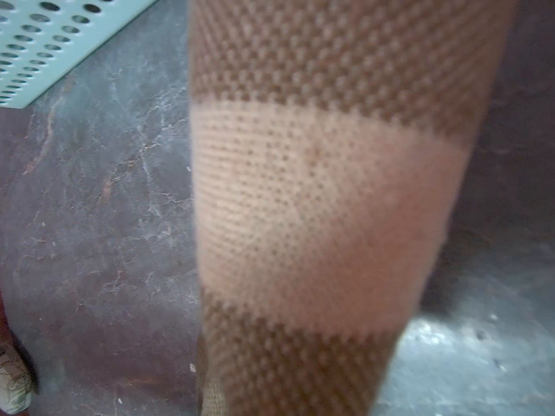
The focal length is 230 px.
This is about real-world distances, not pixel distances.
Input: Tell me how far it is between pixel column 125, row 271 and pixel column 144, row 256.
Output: 0.037 meters
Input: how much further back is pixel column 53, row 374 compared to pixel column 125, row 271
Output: 0.141 meters
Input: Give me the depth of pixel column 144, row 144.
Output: 0.189 meters
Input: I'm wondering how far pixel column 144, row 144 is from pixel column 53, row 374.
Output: 0.403 meters
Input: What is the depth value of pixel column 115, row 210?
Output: 0.224 meters
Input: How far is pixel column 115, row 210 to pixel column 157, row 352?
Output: 0.127 meters
